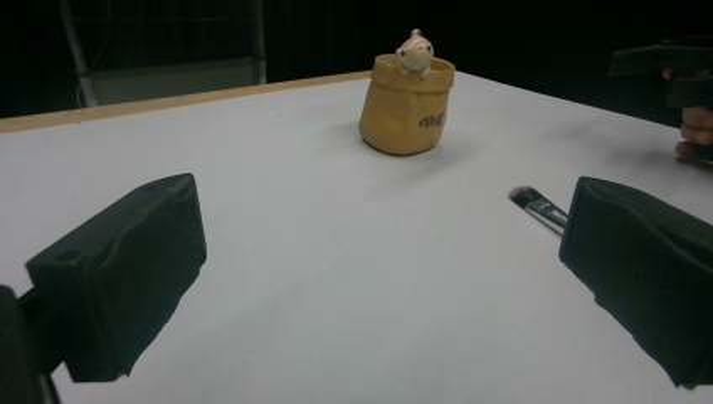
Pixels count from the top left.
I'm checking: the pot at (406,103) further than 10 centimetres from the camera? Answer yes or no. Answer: Yes.
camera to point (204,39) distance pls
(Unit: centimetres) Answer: About 164.8 centimetres.
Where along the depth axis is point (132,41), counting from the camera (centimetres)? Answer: About 145.9 centimetres.
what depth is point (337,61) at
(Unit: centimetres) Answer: About 202.7 centimetres.
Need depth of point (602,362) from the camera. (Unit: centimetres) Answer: About 17.0 centimetres.
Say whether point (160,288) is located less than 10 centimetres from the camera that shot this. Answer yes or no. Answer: Yes.
